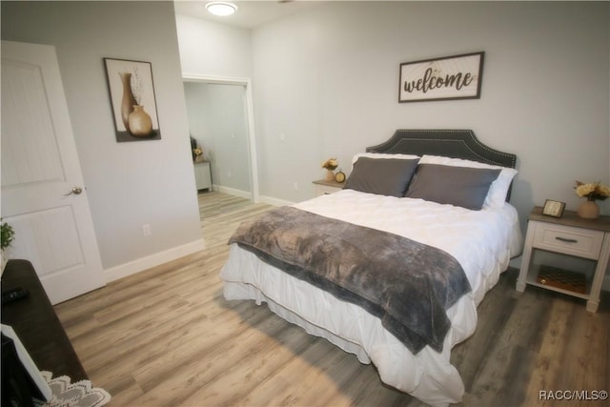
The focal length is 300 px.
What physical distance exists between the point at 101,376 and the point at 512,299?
296 cm

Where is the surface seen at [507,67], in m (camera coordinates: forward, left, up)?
(2.61, -1.76, 1.19)

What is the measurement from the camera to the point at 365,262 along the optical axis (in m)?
1.63

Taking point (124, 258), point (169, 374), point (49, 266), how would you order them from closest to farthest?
point (169, 374), point (49, 266), point (124, 258)

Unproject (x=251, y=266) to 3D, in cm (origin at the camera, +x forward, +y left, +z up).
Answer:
(228, 41, -48)

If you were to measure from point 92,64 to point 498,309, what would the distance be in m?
3.83

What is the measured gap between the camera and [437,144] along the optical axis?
10.0ft

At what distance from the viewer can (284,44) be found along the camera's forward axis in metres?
4.22

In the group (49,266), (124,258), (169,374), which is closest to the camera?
(169,374)

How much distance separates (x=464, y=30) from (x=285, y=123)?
2546mm

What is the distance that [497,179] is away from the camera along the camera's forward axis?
2.51 meters

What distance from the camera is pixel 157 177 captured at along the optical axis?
3078 mm

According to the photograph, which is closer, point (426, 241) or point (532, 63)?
point (426, 241)

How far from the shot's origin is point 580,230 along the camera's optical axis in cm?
215

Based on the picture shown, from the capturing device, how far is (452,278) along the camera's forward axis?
1.55 meters

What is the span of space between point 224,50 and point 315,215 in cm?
324

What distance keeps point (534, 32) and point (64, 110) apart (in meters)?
3.81

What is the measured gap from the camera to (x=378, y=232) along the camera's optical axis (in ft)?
6.41

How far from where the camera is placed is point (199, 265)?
3.16 meters

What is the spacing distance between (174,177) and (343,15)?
8.89 feet

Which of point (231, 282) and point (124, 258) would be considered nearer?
point (231, 282)

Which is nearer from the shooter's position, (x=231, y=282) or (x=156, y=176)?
(x=231, y=282)

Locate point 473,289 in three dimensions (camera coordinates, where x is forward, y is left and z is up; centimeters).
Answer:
(171, -96, -49)
